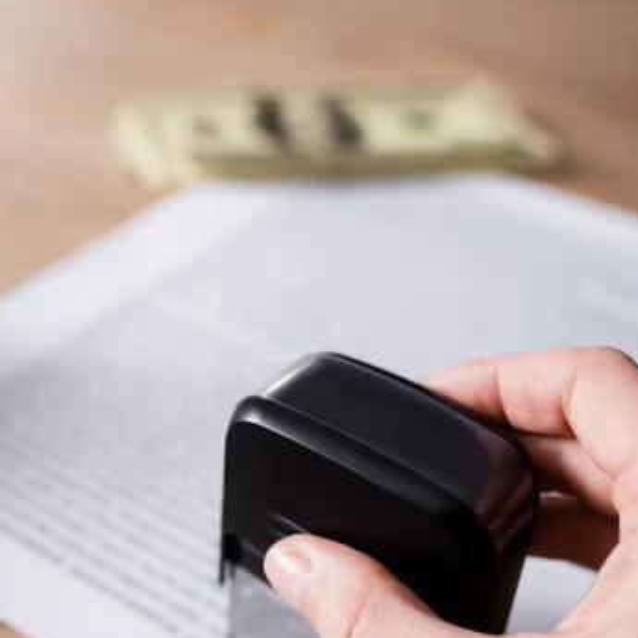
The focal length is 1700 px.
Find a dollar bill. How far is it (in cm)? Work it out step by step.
Position in the image: (328, 132)
Opposite edges: (113, 135), (553, 135)
Apparent size = 553 − 113 = 440 px
True size ≈ 15.2 cm
Distance from the camera = focal length × true size / apparent size = 1700 × 15.2 / 440 = 58.7 cm
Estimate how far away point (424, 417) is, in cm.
33.8
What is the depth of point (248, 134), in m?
0.576
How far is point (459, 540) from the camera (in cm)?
32.4
